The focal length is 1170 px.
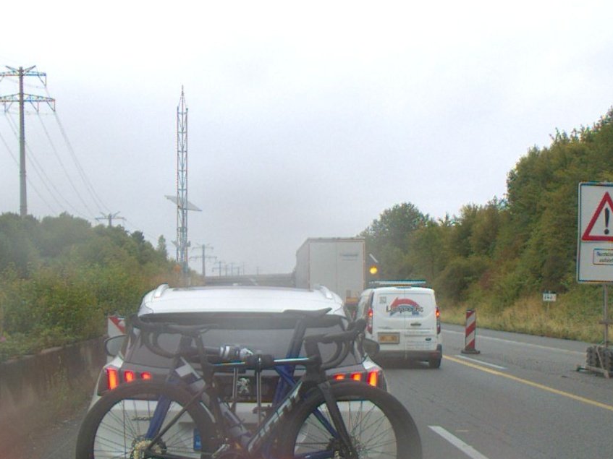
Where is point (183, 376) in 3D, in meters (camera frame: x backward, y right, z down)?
(-5.64, -0.60, 0.69)

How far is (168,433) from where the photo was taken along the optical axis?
5989mm

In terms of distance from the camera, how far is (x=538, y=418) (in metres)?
15.0

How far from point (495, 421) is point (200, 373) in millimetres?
9485

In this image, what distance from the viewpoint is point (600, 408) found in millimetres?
16615

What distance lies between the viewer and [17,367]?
12627mm

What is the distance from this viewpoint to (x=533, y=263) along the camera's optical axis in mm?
77064

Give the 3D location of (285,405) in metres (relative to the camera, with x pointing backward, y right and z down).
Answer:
(-5.78, -0.11, 0.83)

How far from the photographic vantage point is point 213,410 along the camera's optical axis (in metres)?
6.02

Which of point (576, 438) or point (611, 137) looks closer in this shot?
point (576, 438)

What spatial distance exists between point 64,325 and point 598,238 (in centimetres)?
1224

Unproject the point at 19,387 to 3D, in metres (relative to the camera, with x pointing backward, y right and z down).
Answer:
(-12.53, -3.12, 1.64)

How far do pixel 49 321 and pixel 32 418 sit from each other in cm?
469

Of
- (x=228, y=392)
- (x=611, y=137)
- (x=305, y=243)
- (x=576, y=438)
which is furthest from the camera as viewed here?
(x=611, y=137)

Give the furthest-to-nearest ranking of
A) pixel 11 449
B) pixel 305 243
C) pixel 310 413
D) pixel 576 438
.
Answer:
pixel 305 243 > pixel 576 438 > pixel 11 449 > pixel 310 413

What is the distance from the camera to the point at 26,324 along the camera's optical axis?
16879 millimetres

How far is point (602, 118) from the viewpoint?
68.5 m

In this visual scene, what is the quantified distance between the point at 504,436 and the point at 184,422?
7.83 meters

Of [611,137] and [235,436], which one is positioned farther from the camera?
[611,137]

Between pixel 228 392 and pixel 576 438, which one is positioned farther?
pixel 576 438

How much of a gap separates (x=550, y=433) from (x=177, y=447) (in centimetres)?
824

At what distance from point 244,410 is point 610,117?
64.8 m

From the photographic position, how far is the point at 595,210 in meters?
24.7
